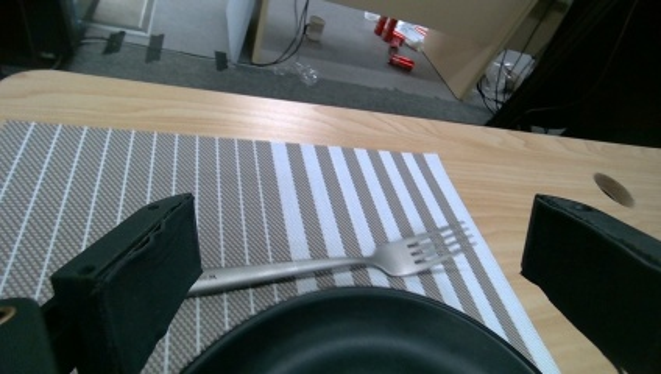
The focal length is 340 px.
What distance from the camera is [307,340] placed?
0.481 feet

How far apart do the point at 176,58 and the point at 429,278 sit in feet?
4.689

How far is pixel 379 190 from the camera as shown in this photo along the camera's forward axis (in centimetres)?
25.1

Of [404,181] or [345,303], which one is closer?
[345,303]

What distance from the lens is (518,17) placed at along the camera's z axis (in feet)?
5.226

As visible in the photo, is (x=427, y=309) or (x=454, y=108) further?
(x=454, y=108)

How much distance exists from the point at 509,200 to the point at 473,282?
0.110 metres

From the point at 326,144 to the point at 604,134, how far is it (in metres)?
1.437

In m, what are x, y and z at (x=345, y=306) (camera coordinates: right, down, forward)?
(0.007, 0.055, 0.156)

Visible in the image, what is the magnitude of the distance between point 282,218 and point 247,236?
0.025 m

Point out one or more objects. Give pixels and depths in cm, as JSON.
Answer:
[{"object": "black plate", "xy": [351, 334], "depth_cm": 15.6}, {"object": "striped placemat", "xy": [141, 170], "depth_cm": 19.7}, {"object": "fork", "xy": [367, 261], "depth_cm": 20.5}]

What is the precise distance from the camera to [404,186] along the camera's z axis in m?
0.264

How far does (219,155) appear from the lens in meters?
0.224

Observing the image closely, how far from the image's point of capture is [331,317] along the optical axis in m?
0.153

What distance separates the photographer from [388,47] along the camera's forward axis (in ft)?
6.819

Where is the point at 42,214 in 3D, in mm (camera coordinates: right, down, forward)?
(-140, 13, 164)

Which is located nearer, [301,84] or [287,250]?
[287,250]

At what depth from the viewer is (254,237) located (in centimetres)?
19.3
